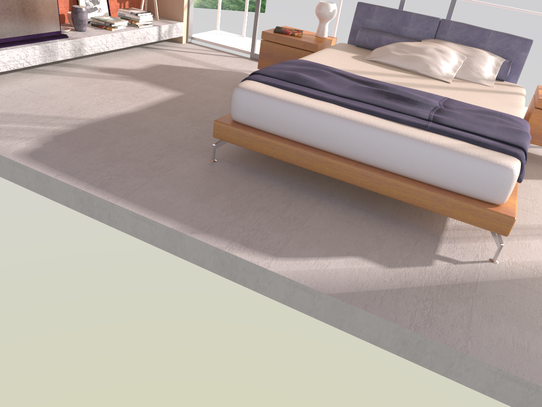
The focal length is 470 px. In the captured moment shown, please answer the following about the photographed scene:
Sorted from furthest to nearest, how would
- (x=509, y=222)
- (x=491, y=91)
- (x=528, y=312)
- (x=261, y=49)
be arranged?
1. (x=261, y=49)
2. (x=491, y=91)
3. (x=509, y=222)
4. (x=528, y=312)

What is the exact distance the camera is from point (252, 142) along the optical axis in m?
3.14

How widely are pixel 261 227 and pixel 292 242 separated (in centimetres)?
22

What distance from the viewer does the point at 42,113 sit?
3677 mm

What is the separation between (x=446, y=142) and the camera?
8.86 feet

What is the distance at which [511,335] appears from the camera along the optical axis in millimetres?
2212

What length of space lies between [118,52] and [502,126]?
425cm

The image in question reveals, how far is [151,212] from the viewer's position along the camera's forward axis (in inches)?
106

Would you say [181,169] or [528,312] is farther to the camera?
[181,169]

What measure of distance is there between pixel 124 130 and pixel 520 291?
289 centimetres

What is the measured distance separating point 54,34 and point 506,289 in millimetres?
4439

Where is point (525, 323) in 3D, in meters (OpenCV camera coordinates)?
(1.25, 0.59, 2.31)

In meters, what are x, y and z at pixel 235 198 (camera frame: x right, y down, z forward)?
(-0.22, -0.03, 2.95)

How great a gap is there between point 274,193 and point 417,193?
90 cm

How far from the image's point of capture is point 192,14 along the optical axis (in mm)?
6168

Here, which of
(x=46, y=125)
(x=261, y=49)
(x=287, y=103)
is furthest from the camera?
(x=261, y=49)

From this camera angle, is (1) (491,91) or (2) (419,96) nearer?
(2) (419,96)

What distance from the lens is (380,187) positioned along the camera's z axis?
2857 mm

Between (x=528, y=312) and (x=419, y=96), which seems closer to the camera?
(x=528, y=312)

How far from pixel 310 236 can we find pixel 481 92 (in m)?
2.16

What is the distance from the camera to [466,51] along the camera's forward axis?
4233mm

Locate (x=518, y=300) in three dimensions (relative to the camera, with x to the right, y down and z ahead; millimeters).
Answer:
(1297, 505, 2455)

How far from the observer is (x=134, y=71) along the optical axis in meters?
4.90
